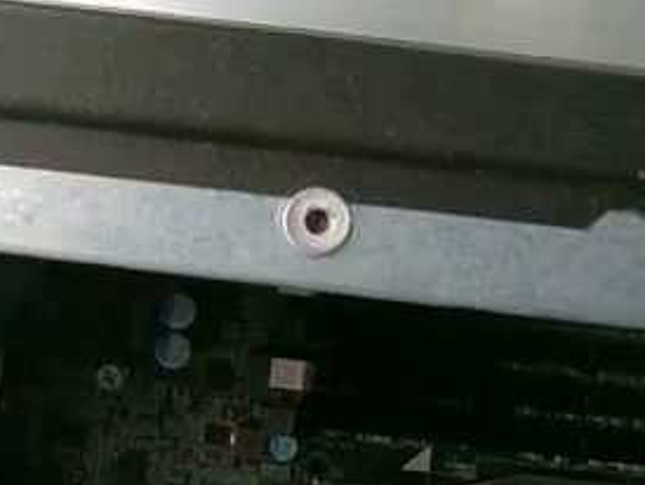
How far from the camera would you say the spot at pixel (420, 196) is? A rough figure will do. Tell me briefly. About 7 cm.
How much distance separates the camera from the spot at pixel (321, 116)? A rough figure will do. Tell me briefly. 7 cm or so.
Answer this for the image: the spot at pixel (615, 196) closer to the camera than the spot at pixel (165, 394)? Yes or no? yes
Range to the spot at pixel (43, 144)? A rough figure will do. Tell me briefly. Maybe 7 cm.
